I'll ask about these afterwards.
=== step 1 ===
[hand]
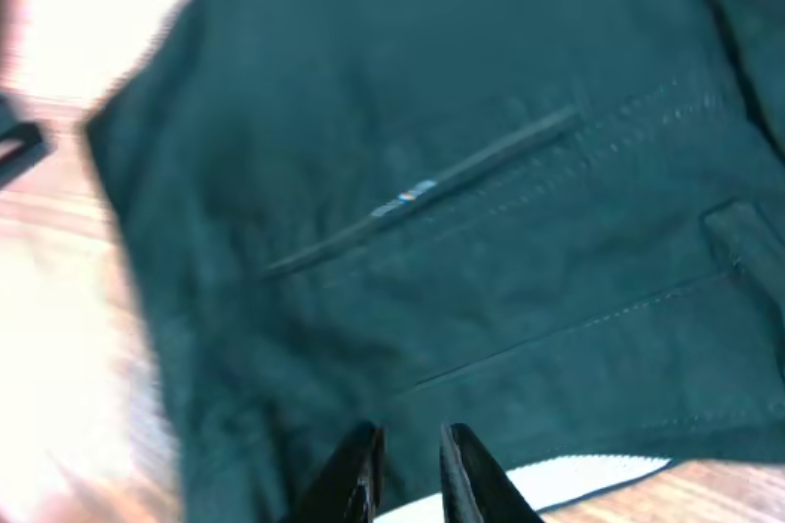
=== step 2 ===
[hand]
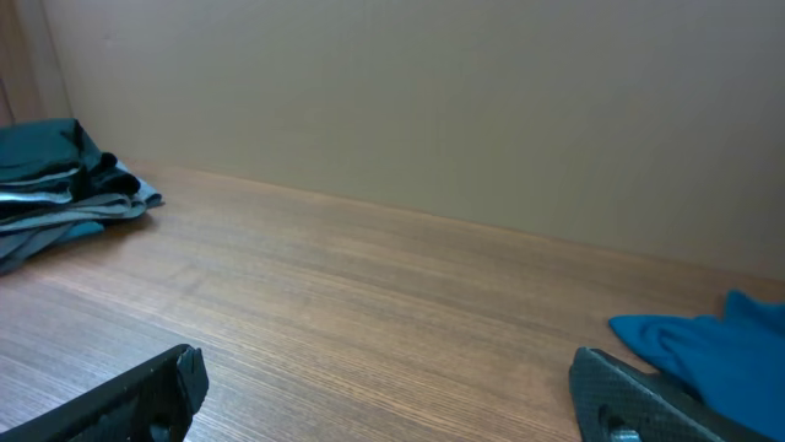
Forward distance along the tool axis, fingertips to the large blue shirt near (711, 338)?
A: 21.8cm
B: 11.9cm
A
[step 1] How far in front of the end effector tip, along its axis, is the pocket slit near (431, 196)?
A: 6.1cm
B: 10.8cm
B
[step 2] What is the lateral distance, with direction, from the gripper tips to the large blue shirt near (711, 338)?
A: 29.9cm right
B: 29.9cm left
A
